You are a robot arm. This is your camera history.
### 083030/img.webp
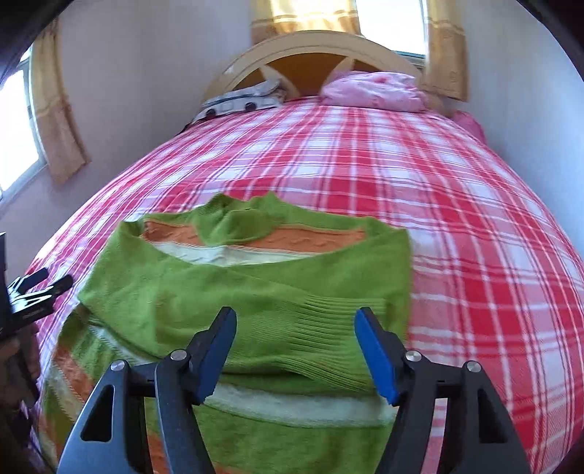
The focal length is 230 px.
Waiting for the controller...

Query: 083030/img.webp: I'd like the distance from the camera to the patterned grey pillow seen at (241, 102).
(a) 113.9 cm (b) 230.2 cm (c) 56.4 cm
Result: (a)
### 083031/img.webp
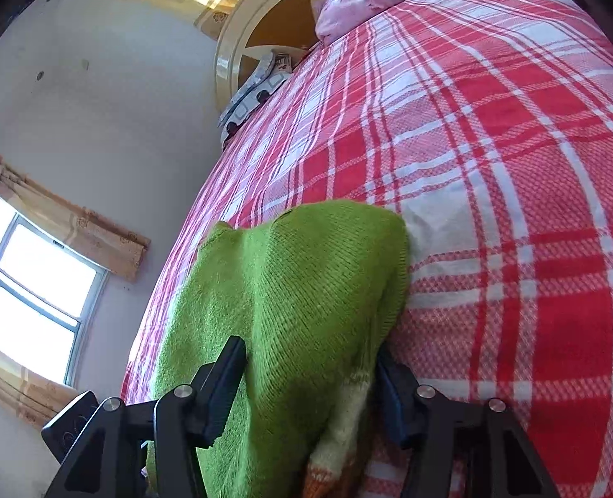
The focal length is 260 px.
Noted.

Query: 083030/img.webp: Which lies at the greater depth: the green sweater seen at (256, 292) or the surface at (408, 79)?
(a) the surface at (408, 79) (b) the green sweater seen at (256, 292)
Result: (a)
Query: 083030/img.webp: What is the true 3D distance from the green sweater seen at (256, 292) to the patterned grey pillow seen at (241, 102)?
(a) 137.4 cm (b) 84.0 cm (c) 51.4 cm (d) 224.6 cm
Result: (a)
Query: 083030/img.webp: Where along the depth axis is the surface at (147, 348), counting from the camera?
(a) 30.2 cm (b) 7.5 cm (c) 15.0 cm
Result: (c)
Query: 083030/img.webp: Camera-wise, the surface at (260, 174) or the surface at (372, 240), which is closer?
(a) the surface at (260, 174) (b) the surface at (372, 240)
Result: (b)
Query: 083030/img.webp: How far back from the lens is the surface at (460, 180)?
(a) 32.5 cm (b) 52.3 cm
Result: (a)
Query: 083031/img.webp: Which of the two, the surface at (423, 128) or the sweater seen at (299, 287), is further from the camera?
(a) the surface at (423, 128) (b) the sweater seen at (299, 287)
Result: (a)
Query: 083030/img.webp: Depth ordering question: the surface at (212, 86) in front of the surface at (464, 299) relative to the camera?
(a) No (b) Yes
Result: (a)
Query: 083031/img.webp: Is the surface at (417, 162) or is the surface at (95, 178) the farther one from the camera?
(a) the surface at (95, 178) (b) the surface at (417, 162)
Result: (a)
